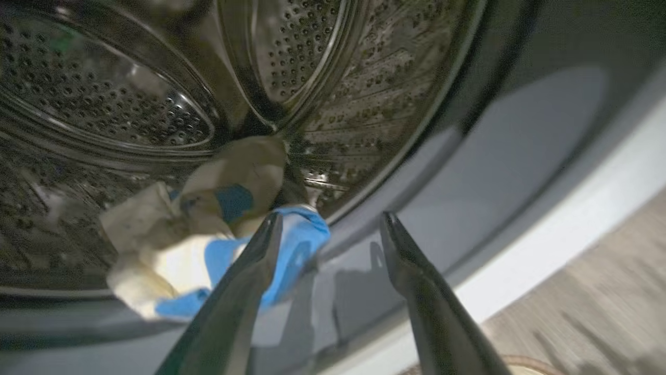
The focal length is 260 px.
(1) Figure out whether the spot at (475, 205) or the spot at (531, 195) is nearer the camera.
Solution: the spot at (531, 195)
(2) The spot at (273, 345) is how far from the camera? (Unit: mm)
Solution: 159 mm
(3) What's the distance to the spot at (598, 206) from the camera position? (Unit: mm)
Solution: 117 mm
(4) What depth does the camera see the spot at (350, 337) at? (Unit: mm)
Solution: 158 mm
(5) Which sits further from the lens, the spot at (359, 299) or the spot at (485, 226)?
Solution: the spot at (359, 299)
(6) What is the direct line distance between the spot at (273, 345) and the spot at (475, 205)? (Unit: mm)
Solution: 147 mm
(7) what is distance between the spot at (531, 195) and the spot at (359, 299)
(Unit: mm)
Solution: 109 mm
